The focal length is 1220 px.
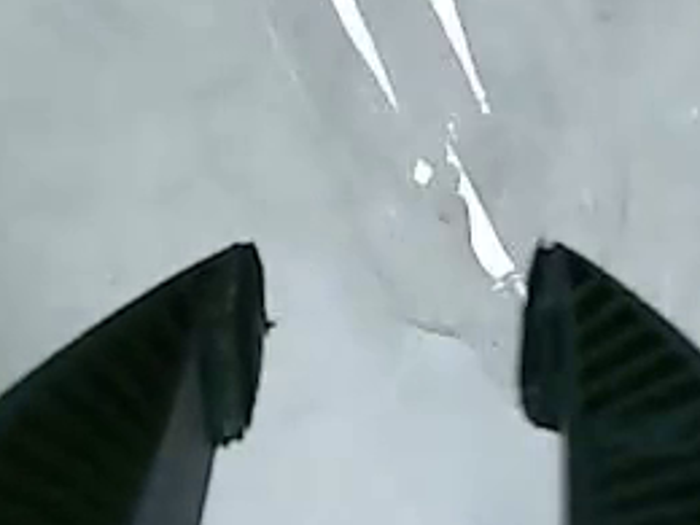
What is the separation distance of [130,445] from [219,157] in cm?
10.0

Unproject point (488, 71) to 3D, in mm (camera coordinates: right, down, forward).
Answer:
(22, -31, 195)

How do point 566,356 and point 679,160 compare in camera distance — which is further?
point 679,160

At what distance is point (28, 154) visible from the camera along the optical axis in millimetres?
196

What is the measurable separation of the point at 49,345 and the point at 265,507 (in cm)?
4.8

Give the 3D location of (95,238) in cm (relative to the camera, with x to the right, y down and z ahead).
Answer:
(-4.2, -0.4, 20.2)

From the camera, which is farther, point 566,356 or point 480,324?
point 480,324

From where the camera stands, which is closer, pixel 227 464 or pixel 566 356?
pixel 566 356

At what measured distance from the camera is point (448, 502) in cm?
22.7

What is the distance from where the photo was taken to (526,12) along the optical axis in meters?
0.191

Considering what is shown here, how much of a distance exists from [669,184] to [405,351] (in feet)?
0.172

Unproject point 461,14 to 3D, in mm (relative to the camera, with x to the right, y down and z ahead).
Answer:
(18, -39, 191)

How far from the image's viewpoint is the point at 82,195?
19.9 centimetres

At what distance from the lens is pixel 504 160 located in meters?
0.201

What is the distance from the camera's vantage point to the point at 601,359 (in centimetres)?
11.8

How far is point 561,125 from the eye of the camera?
0.654 feet

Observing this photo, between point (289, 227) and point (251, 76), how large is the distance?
0.027m

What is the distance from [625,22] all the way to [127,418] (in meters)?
0.119

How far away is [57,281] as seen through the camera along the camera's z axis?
0.205 metres

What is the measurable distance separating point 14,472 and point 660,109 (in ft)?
0.437

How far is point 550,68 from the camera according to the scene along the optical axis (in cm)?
19.5
